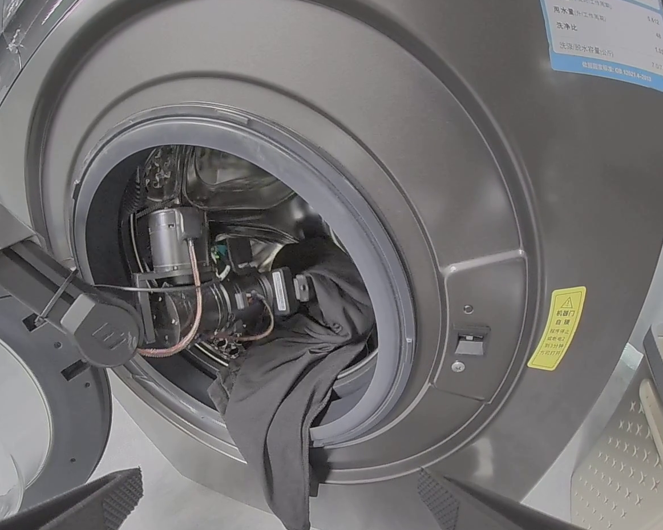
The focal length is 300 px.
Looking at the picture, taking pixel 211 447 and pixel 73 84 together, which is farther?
pixel 211 447

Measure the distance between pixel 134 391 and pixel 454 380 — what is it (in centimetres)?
40.7

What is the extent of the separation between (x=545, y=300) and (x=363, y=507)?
0.333m

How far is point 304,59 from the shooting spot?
125 mm

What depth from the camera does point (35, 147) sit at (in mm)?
176

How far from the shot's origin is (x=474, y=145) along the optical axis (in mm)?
123

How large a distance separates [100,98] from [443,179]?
8.43 inches

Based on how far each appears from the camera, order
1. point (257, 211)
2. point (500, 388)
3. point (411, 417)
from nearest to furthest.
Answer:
1. point (500, 388)
2. point (411, 417)
3. point (257, 211)

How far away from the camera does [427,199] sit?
0.143m

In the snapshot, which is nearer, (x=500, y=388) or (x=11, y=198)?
(x=500, y=388)

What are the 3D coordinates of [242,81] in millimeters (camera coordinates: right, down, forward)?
(-41, -95, 137)

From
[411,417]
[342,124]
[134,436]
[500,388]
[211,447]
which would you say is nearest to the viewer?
[342,124]

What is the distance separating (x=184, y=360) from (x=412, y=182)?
33.8 centimetres

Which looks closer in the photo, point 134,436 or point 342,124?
point 342,124

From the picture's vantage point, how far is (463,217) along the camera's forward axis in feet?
0.461

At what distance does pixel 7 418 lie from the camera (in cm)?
18.7

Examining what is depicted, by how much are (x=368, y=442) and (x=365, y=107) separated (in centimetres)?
25.6

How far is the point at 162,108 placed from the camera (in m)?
0.148

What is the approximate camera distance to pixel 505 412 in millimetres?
175

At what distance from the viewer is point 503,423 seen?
17.9 centimetres

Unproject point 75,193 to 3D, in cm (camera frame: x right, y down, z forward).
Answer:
(-20.4, -7.0, 18.9)

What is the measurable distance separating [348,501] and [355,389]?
0.172m

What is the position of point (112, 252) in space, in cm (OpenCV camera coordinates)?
(-22.6, -2.2, 26.0)
